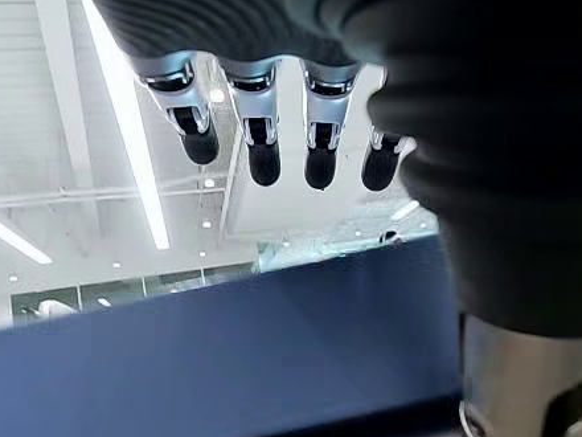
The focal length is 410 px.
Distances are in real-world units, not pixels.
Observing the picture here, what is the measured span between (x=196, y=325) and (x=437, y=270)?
5.4cm

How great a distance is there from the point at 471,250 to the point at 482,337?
18 mm

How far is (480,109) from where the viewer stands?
51mm

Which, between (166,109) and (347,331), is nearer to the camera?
(347,331)

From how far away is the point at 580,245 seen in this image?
0.171 feet

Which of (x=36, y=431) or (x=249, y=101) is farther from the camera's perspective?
(x=249, y=101)

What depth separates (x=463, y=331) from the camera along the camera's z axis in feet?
0.235

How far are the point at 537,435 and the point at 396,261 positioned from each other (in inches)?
1.62

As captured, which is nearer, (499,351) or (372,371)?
(499,351)

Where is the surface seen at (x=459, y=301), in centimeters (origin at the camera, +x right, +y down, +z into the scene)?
(2.9, 1.4, 6.9)

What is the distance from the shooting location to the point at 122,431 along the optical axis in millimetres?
87

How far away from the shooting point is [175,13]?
7.8 cm

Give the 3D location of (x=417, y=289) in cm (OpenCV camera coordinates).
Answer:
(2.8, 1.6, 8.9)

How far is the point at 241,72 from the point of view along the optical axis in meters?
0.136

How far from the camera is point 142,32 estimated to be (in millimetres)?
84

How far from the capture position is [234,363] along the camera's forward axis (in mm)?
89

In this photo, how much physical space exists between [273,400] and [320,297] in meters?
0.025

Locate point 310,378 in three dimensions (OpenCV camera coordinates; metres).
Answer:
(0.004, 0.036, 0.088)

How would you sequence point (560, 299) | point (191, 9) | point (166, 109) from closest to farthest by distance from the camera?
point (560, 299), point (191, 9), point (166, 109)

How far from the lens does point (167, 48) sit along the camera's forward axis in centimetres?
9.0

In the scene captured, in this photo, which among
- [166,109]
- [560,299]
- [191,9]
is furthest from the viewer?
[166,109]

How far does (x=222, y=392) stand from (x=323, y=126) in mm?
120

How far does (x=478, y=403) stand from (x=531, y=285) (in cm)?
3.1
